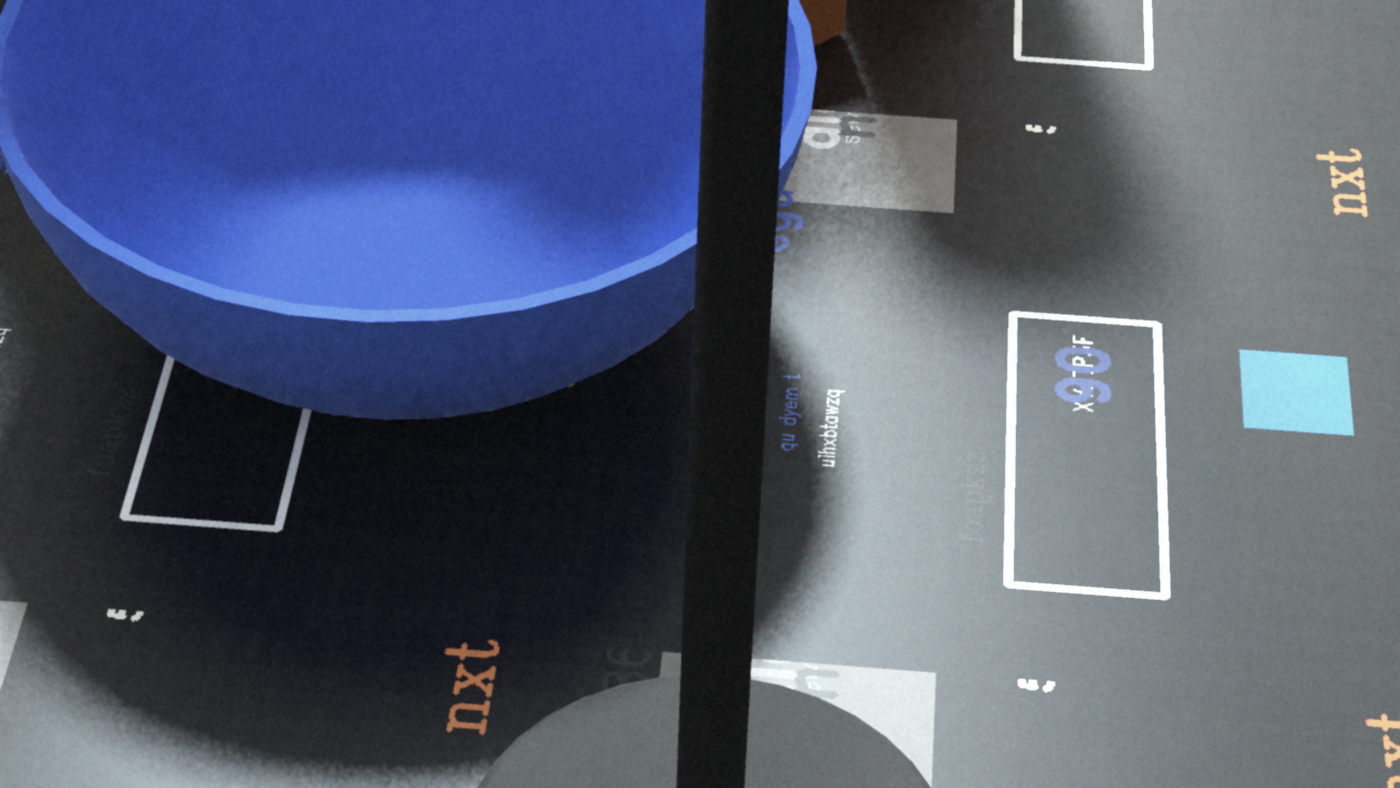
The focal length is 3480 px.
**How far into the scene is the bowl at <374, 184>, counting from the camera? A rough figure will do. Use a full sentence.**
The distance between the camera and the bowl at <374, 184> comes out to 68 cm.

**Which object has the greater depth, the point at <779, 88> or the point at <785, 359>? Use a full sentence.**
Ranking the point at <779, 88> and the point at <785, 359> by depth, the farther comes out as the point at <785, 359>.

**If you stretched a string from the point at <711, 198> straight to the bowl at <374, 184>, how long would it be? A rough figure will do. Use a full sentence.**
Measured point to point, the point at <711, 198> and the bowl at <374, 184> are 23 cm apart.

